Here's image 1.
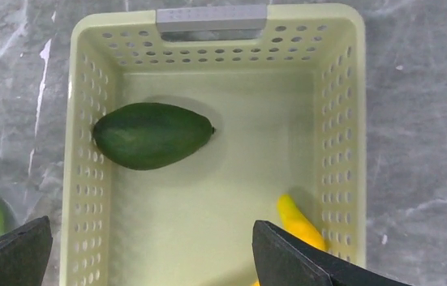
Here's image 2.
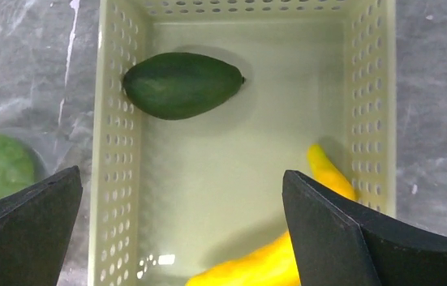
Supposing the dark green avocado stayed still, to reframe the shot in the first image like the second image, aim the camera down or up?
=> down
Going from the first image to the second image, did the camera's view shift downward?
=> yes
